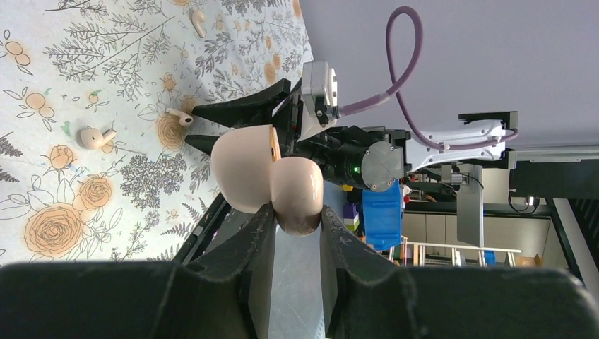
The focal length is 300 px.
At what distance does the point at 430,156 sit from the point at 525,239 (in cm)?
496.8

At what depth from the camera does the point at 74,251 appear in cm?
24.5

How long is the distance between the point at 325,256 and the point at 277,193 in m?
0.032

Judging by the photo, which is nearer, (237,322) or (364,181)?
(237,322)

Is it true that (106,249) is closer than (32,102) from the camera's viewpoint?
No

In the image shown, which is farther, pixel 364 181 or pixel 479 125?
pixel 479 125

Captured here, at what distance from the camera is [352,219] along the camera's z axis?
0.944 metres

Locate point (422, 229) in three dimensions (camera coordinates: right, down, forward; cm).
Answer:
(190.2, 89.8, 475.4)

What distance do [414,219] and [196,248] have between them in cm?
505.0

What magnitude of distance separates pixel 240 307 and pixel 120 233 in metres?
0.271

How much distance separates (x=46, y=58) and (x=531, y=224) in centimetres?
558.0

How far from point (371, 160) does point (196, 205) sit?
0.711ft

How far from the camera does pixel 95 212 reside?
0.858 ft

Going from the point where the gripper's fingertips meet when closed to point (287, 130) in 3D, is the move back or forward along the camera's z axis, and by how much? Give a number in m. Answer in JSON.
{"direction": "forward", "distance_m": 0.167}

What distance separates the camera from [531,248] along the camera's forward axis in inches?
163.68

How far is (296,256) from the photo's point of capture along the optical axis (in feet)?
2.058

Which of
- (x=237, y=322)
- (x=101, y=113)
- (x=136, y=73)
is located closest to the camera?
(x=237, y=322)

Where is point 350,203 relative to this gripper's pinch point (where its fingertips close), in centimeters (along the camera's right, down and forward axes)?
(16.1, 7.8, 81.9)

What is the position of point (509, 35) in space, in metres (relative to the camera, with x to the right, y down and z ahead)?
(0.440, -0.289, 0.632)

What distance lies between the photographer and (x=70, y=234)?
0.243 meters

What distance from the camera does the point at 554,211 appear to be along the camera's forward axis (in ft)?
14.256

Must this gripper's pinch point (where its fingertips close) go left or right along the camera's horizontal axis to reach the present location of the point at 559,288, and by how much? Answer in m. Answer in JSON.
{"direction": "right", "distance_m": 0.030}

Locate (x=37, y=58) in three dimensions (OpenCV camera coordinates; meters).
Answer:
(-0.198, -0.085, 0.226)

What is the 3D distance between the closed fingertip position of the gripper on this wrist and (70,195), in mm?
208

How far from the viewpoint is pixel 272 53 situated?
55.6 cm

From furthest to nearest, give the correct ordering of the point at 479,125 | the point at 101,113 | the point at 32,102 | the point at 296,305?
the point at 296,305 > the point at 479,125 > the point at 101,113 > the point at 32,102

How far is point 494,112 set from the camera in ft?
1.614
